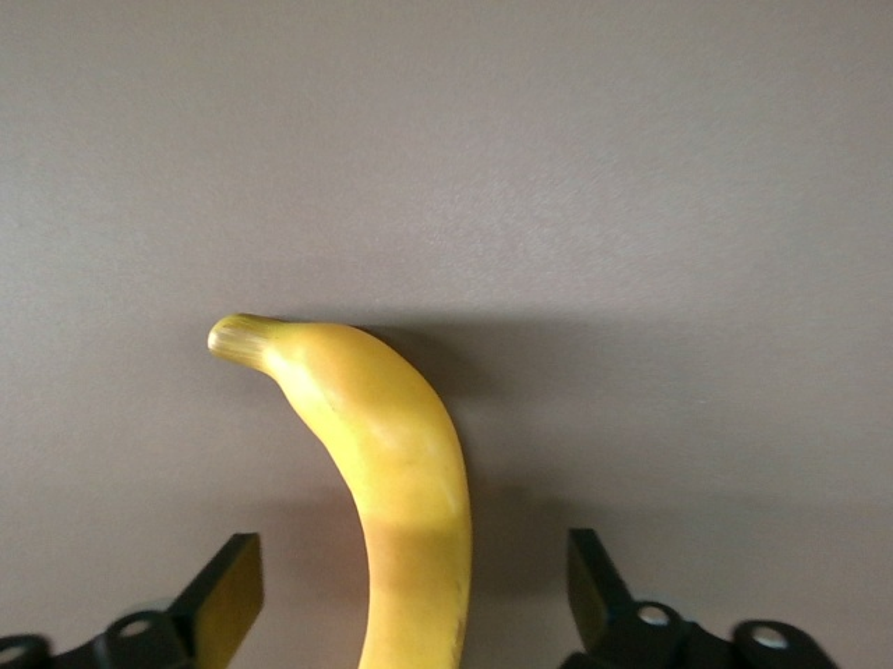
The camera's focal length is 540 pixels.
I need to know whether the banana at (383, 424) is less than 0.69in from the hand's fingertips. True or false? False
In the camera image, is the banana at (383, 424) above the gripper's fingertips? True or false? True
